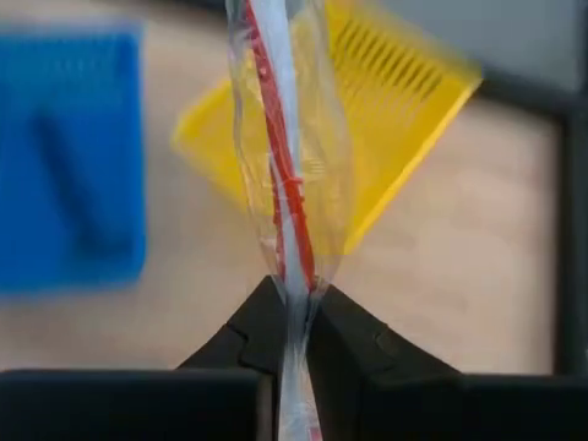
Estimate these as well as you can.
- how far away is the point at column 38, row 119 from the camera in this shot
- 10.0 inches.
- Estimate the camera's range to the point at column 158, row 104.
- 11.1 inches.
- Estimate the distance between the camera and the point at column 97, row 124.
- 10.4 inches.
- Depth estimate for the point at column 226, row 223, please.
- 10.0 inches.
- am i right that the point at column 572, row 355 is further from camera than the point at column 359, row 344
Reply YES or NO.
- YES.
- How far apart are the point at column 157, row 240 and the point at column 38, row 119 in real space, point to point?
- 4.7 inches.
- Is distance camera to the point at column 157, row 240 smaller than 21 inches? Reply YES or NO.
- YES.
